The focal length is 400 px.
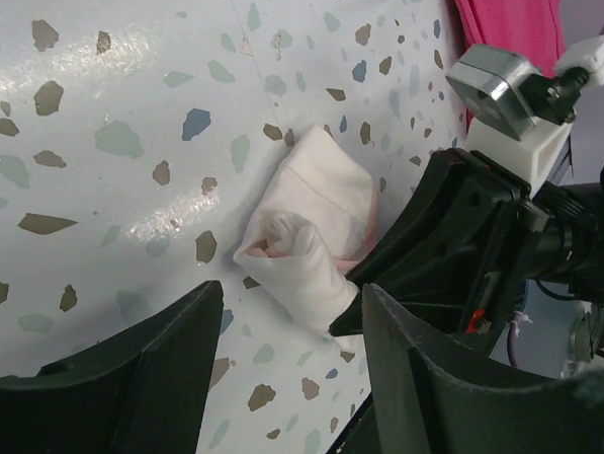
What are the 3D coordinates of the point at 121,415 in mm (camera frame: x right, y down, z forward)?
(-32, 33, 70)

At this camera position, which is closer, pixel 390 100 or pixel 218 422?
pixel 218 422

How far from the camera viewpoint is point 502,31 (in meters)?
0.37

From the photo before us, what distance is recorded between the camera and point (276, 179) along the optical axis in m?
0.22

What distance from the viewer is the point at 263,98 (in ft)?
0.72

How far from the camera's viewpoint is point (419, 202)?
0.23 metres

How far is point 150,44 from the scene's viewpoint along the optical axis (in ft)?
0.57

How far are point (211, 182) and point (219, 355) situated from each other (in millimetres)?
90

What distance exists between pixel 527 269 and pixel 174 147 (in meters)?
0.20

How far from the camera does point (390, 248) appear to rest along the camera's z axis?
0.24 m

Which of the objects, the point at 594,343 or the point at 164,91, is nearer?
the point at 164,91

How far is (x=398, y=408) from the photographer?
0.09 m

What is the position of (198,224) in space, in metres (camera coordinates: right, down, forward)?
(-0.051, -0.001, 0.197)

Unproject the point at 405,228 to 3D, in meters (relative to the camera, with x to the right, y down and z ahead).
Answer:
(0.062, 0.001, 0.235)

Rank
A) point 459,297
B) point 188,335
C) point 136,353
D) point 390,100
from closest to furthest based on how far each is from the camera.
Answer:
point 136,353, point 188,335, point 459,297, point 390,100

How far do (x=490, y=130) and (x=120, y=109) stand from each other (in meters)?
0.18

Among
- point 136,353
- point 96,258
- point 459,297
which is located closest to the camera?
point 136,353

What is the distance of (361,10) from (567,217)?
189 mm

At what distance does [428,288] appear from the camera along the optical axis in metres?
0.23

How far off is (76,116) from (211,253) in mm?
86

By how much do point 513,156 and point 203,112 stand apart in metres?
0.16

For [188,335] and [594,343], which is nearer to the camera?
[188,335]

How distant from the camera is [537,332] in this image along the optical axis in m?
0.59
